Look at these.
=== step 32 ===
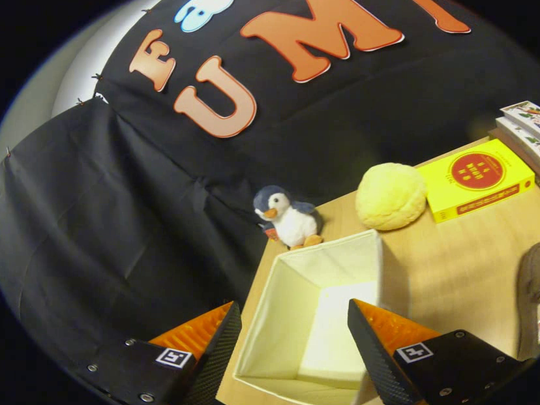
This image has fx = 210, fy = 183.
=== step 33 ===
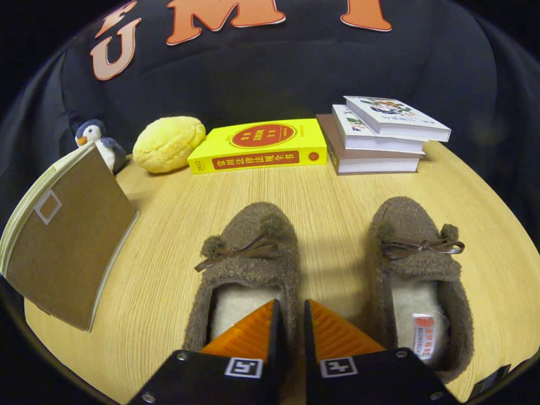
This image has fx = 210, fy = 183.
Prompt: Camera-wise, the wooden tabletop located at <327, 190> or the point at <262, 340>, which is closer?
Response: Should be the point at <262, 340>.

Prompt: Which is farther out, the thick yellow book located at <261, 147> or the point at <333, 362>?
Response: the thick yellow book located at <261, 147>

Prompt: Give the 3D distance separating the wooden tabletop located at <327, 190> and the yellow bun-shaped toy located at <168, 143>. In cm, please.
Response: They're about 31.1 cm apart.

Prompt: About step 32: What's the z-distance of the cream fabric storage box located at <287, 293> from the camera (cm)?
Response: 33.9 cm, roughly.

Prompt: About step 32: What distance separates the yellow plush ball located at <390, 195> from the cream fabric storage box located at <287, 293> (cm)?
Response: Somewhere around 27.8 cm.

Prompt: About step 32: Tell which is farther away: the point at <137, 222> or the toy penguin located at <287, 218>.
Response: The point at <137, 222> is farther.

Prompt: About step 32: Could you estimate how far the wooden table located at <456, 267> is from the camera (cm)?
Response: Around 23.5 cm.

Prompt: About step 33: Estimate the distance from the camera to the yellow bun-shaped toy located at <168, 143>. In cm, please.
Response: Estimated at 37.1 cm.

